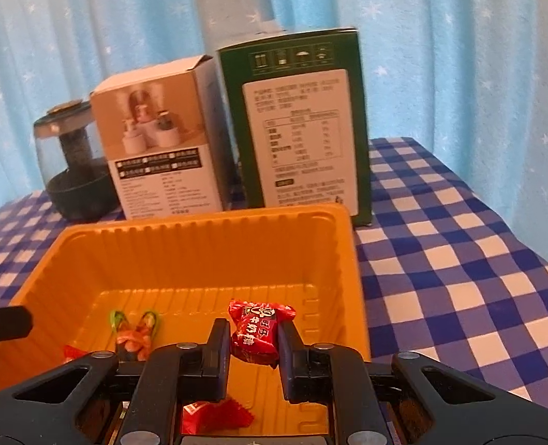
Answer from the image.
Less than 20 cm between the lens and the red candy at x=258, y=326? Answer: yes
Could you estimate how far the point at x=402, y=350 is from the camera? Answer: 26.8 cm
distance from camera to the point at x=224, y=444? Answer: 5.5 cm
If you stretched a string from the red candy at x=258, y=326 straight to the point at x=402, y=350, how long would it be? Answer: 17.8 cm
Could you work out the distance between the point at x=224, y=444 and the point at x=59, y=129? Answer: 53.0 cm
Relative to the camera, is the point at x=59, y=129 nearer than the point at x=94, y=276? Answer: no
